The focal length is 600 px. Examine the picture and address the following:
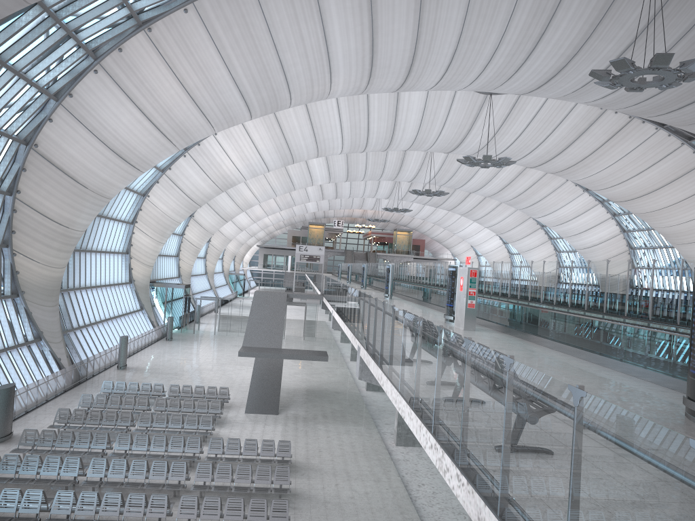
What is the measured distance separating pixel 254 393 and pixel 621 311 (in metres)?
17.6

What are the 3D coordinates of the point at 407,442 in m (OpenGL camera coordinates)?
(2.28, -6.93, -22.88)

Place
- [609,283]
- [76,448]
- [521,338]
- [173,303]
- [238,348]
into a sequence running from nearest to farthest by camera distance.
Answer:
[609,283] < [521,338] < [76,448] < [238,348] < [173,303]

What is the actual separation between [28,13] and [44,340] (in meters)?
15.6

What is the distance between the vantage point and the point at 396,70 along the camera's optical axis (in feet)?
96.2

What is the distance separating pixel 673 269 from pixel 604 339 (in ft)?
7.05

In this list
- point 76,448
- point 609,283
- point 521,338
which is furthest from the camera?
point 76,448

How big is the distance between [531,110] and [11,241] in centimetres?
3409

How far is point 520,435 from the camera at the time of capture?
3.66 metres

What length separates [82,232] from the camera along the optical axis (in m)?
30.1

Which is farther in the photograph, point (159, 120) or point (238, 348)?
point (238, 348)

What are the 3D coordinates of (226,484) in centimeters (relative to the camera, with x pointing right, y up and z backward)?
(-352, -652, -1750)

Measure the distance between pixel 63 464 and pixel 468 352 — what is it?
1507 cm

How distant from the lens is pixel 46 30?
19567 millimetres

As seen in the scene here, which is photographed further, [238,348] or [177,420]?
[238,348]

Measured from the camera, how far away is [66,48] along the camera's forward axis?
21382 millimetres

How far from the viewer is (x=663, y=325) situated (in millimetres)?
12084

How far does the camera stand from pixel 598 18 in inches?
1024

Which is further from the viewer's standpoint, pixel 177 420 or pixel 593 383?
pixel 177 420

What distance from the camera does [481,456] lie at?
4.36 metres

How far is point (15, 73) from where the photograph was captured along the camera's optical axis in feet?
66.8

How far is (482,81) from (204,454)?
23041 mm

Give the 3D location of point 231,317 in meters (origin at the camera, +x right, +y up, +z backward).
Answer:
(-9.89, -4.90, -51.45)
